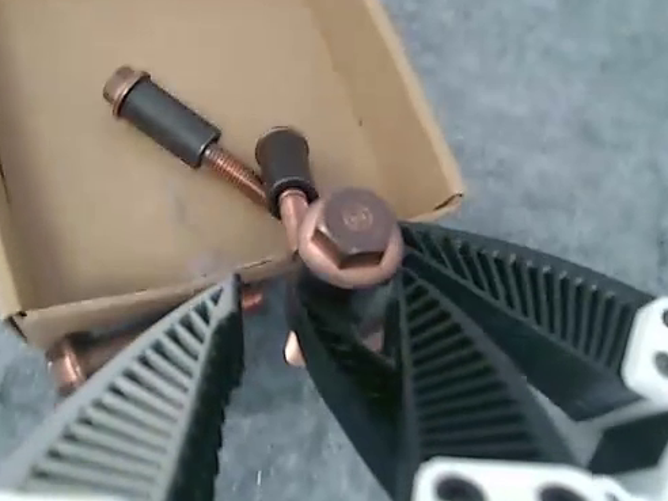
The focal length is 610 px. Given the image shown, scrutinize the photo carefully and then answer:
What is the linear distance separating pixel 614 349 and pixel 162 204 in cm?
15.0

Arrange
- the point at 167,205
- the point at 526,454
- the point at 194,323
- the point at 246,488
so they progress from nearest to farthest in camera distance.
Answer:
the point at 526,454 → the point at 194,323 → the point at 246,488 → the point at 167,205

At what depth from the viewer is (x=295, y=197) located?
0.627 ft

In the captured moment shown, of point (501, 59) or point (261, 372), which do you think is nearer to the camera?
point (261, 372)

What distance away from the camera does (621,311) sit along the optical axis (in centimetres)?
11.7

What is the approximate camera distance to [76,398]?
9.0 cm

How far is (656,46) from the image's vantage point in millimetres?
305

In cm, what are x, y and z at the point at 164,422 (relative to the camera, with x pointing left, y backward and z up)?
(2.4, -8.7, -2.4)

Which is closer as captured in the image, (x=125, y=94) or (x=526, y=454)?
(x=526, y=454)

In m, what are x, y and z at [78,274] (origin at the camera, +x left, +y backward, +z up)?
(0.083, -0.195, -0.008)

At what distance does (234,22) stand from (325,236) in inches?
6.58

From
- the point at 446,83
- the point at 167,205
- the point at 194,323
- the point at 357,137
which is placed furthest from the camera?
the point at 446,83

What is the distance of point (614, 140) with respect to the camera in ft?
0.909

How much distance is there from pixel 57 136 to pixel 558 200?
197 millimetres

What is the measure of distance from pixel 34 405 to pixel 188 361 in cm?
10.9

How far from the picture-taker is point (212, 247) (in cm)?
21.1

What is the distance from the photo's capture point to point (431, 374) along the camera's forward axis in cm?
9.7

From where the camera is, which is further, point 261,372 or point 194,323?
point 261,372

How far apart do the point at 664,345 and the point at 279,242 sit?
5.23 inches

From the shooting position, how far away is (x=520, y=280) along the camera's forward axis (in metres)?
0.124

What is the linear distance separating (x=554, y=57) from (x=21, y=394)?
257 mm

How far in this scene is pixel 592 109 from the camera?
0.279 meters

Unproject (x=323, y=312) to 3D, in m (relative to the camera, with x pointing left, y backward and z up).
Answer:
(0.002, -0.110, -0.011)
